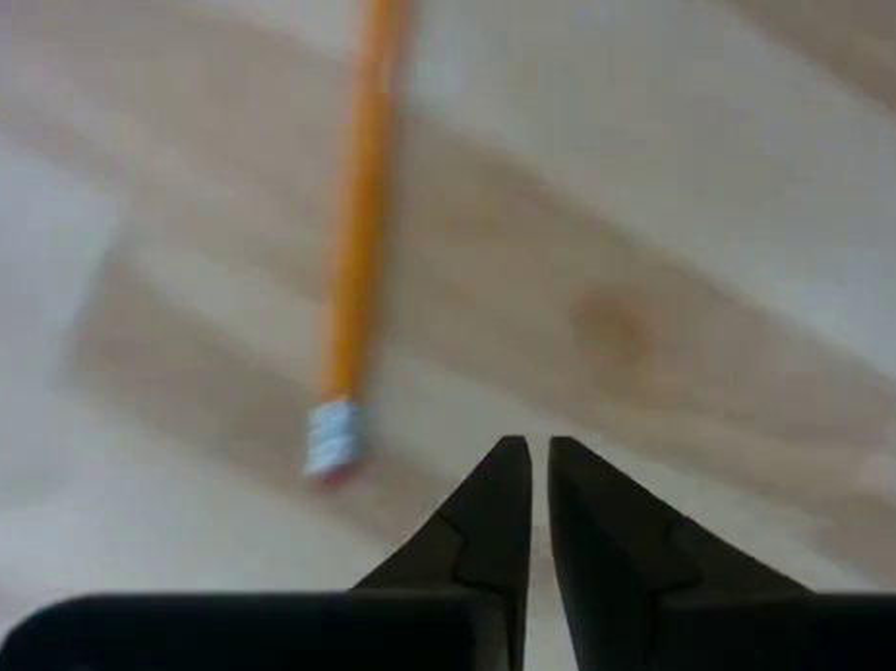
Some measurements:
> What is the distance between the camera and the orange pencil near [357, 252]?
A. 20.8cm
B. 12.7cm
B
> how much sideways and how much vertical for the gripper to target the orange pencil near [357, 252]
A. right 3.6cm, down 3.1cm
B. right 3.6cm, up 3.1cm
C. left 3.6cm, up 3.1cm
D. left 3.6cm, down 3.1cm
C
